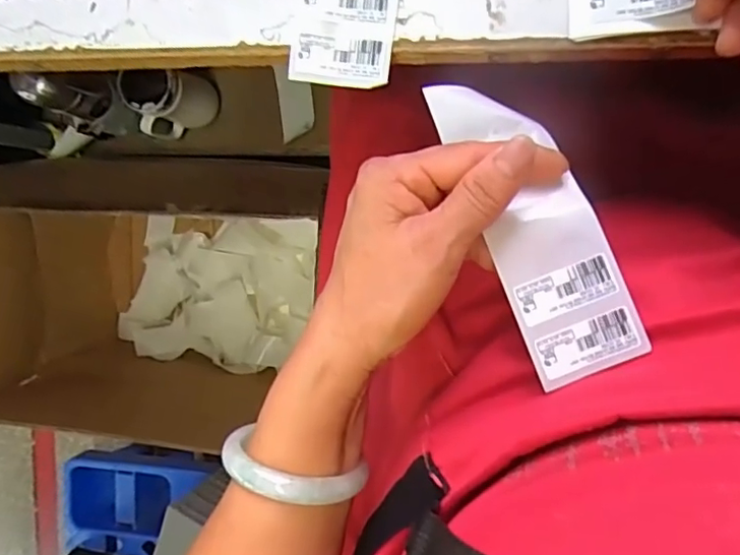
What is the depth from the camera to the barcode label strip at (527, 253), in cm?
27.4
